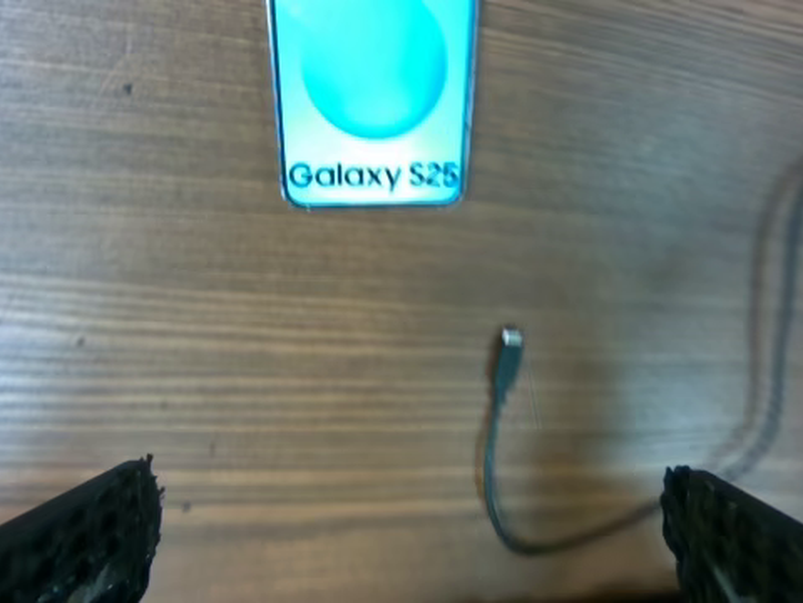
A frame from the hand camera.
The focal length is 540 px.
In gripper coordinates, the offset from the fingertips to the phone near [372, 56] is two centimetres to the left, seven centimetres up and thirteen centimetres forward.
